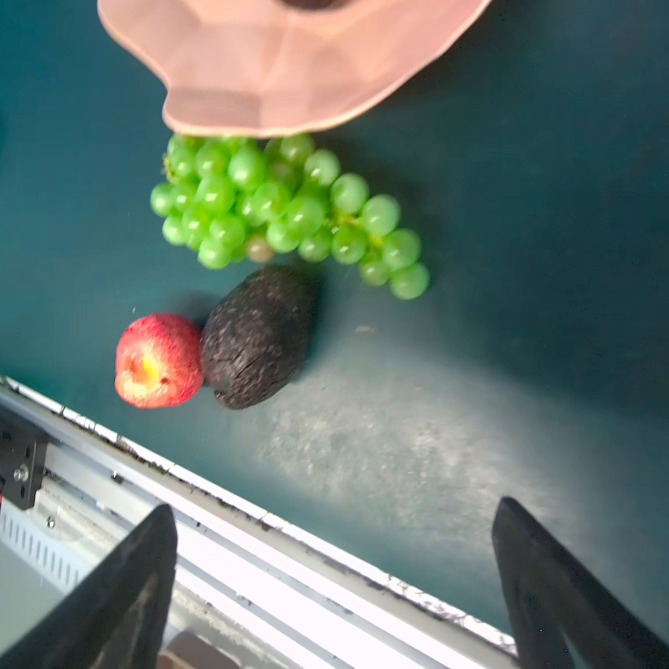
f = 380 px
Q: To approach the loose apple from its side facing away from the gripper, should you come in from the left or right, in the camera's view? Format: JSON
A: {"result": "left"}
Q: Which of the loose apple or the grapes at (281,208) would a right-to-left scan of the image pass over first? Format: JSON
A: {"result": "the grapes"}
